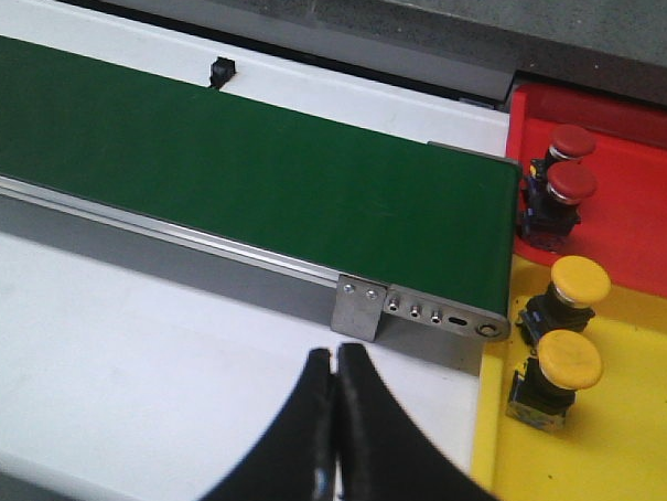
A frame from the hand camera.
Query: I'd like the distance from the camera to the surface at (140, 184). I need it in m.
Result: 0.388 m
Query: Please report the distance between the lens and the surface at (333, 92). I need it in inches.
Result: 23.3 in
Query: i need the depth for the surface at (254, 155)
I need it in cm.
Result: 41.6 cm
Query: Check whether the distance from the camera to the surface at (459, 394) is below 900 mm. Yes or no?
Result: Yes
